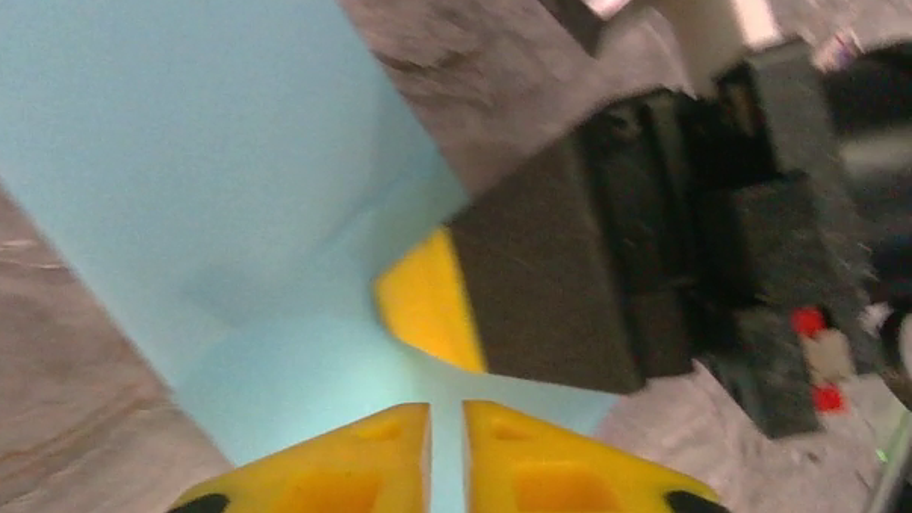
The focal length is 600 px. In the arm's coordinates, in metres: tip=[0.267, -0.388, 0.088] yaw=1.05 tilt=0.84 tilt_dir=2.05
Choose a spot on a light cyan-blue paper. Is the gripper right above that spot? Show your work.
Light cyan-blue paper: at (161, 77)
Where the gripper would land: (305, 401)
Gap right in the picture: about -0.042 m
Gap up in the picture: about 0.079 m
Picture right, in the arm's axes = (cos(yaw), sin(yaw)) = (cos(1.05), sin(1.05)) = (0.498, 0.867)
Picture up, in the arm's axes = (-sin(yaw), cos(yaw)) = (-0.867, 0.498)
Move = gap right * picture right + gap up * picture up = -0.042 * (0.498, 0.867) + 0.079 * (-0.867, 0.498) = (-0.089, 0.003) m
Target = tip + move = (0.267, -0.388) + (-0.089, 0.003) = (0.178, -0.385) m
Length of the move = sqrt((-0.089)^2 + 0.003^2) = 0.089 m
Lined up (within 0.02 m)? 0.089 >= 0.02, so no
